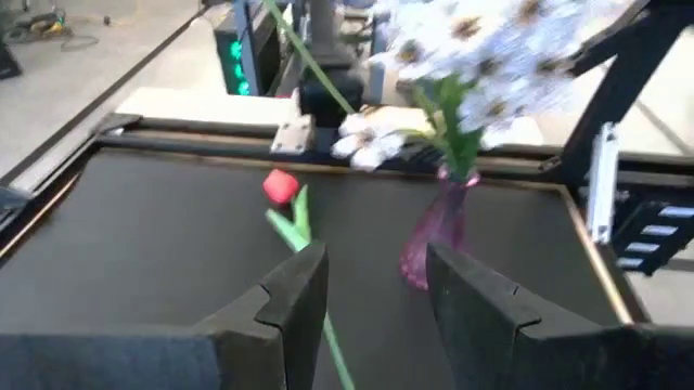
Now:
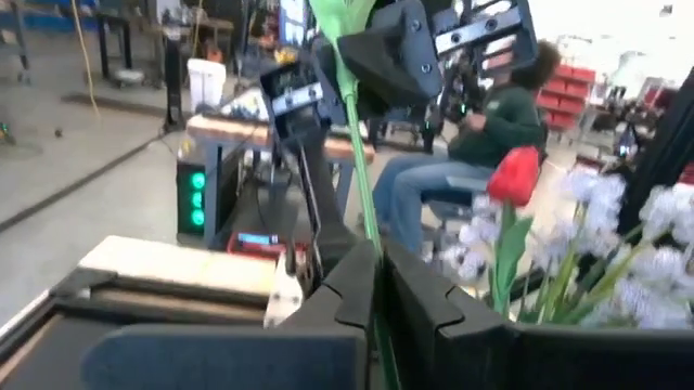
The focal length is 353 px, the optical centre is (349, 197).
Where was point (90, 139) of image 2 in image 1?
[136, 23]
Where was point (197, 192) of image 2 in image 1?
[239, 62]
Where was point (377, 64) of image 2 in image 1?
moved
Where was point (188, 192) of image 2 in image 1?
[230, 64]
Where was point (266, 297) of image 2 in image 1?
[276, 128]
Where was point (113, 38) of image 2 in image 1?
out of view
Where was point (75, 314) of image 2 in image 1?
[114, 149]
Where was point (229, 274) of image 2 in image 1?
[244, 112]
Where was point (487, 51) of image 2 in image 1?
moved
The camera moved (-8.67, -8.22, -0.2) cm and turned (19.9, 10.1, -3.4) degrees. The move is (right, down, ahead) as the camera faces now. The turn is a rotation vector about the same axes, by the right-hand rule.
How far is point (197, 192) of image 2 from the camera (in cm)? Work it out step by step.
Same point in image 1: (239, 62)
Lens distortion: small
With the camera's turn undone = (239, 62) rotated by (-19.9, -10.1, 3.4) degrees = (181, 178)
Disparity in x = 181 - 197 = -16 px
Pixels from centre = 181 - 349 = -168 px
Depth = (focal length × move right - pixels from centre × move ahead) / disparity = (353 × (-8.67) - (-168) × (-0.2)) / (-16) = (-3060.51 - 33.6) / (-16) = -3094.11 / (-16) = 193.4 cm
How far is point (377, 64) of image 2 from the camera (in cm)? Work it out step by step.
Same point in image 1: it moved, so can't triangulate
Depth ≈ 17.5 cm
